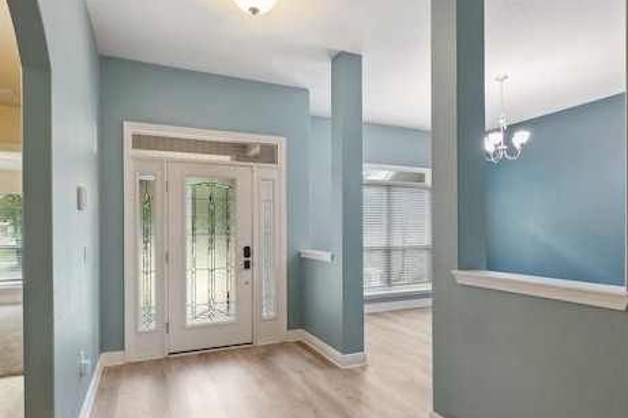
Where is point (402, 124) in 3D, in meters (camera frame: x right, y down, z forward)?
(1.41, -1.35, 6.12)

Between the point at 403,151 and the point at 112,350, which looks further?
the point at 403,151

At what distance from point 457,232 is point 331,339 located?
6.39 feet

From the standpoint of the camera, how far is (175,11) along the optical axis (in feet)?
9.66

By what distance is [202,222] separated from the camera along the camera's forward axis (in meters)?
3.94

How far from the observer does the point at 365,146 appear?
19.4 ft

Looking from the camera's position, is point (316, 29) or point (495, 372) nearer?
point (495, 372)

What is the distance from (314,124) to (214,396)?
391 cm

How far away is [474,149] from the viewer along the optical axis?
235cm

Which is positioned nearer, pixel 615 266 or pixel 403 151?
pixel 615 266

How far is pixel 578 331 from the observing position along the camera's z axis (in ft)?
5.37

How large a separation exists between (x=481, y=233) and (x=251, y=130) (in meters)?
2.74

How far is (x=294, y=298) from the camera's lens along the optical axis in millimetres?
4291

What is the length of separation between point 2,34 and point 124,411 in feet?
9.65

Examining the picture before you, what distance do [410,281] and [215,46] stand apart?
4.55 meters

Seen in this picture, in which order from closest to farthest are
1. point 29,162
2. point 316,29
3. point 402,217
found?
point 29,162 → point 316,29 → point 402,217

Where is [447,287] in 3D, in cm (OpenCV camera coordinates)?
(82, 49, 232)

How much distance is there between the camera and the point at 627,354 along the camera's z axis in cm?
147

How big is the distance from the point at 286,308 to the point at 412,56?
2.96 metres

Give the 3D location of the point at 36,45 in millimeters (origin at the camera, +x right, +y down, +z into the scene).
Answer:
(-1197, -700, 1608)

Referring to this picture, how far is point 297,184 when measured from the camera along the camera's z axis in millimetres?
4395

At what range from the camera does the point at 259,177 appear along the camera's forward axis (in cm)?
420

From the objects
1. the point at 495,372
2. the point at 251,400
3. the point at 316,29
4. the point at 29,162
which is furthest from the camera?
the point at 316,29
